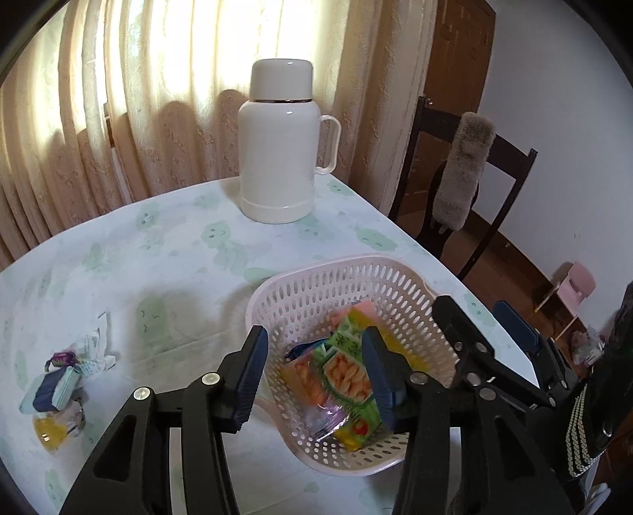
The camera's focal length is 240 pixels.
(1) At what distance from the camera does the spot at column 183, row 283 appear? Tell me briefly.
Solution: Approximately 26.7 cm.
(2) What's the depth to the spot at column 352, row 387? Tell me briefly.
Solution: Roughly 16.8 cm.
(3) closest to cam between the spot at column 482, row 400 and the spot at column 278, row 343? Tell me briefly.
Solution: The spot at column 482, row 400, I think.
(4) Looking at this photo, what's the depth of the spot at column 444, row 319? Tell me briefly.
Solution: 12.8 cm, roughly.
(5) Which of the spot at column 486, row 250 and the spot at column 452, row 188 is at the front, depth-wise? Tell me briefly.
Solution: The spot at column 452, row 188, I think.
